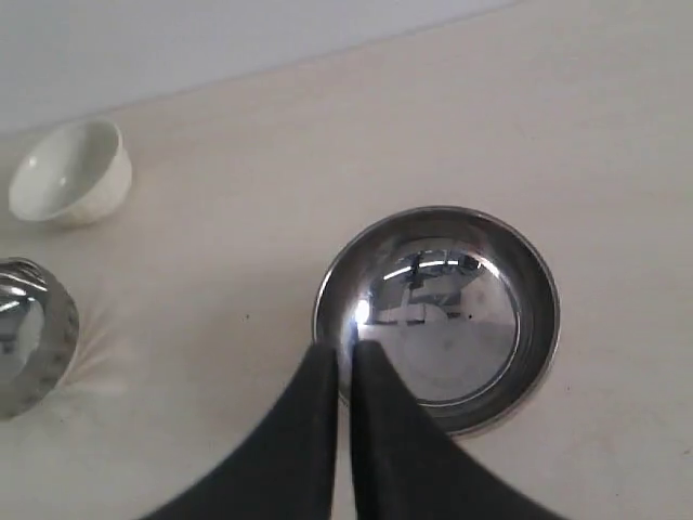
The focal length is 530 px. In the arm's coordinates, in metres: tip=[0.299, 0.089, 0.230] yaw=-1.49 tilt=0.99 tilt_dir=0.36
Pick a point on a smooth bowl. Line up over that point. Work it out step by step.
Smooth bowl: at (455, 314)
Going straight down, the gripper lands at: (493, 506)
Offset right in the picture: about -0.005 m
Offset up in the picture: about 0.105 m
Picture right, in the arm's axes = (cos(yaw), sin(yaw)) = (cos(-1.49), sin(-1.49)) = (0.081, -0.997)
Picture up, in the arm's axes = (-sin(yaw), cos(yaw)) = (0.997, 0.081)
Move = offset right * picture right + offset up * picture up = -0.005 * (0.081, -0.997) + 0.105 * (0.997, 0.081) = (0.104, 0.013) m
New position = tip + move = (0.299, 0.089) + (0.104, 0.013) = (0.403, 0.102) m
Length of the move = sqrt(0.104^2 + 0.013^2) = 0.105 m
Already lined up (within 0.02 m)? 0.105 >= 0.02, so no
